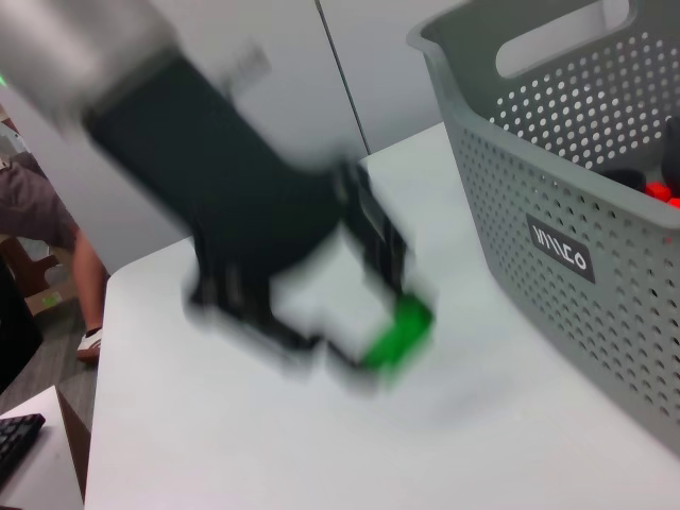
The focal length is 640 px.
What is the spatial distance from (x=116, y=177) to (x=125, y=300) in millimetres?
199

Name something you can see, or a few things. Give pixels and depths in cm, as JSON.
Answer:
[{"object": "bin", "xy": [594, 181], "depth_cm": 26.7}]

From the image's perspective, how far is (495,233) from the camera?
16.52 inches

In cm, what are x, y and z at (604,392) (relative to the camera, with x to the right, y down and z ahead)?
(14.6, 7.6, 36.9)

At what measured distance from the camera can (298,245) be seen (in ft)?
0.973

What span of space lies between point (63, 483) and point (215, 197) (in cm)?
65.5

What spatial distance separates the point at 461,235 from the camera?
1.826 feet

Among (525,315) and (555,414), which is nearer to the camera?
(555,414)

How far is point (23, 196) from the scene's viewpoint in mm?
1906

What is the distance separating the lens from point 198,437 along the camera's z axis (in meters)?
0.463

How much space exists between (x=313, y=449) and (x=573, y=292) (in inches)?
7.49

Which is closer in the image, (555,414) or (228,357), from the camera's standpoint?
(555,414)

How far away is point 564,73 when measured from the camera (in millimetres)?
478

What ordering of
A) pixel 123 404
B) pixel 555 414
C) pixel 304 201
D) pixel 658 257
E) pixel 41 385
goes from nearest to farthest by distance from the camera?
pixel 658 257
pixel 304 201
pixel 555 414
pixel 123 404
pixel 41 385

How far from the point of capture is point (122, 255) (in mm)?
861

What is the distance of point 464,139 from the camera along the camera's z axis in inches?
15.65

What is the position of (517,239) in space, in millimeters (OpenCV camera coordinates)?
(101, -11, 379)

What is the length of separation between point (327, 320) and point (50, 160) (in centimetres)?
46.7
